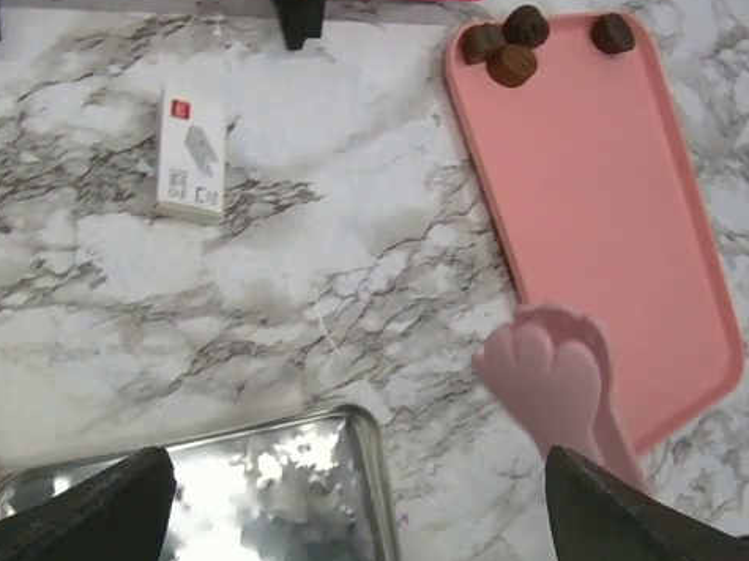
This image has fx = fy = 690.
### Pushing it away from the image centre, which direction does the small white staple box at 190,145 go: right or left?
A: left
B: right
A

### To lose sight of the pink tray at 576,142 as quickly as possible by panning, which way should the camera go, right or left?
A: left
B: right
A

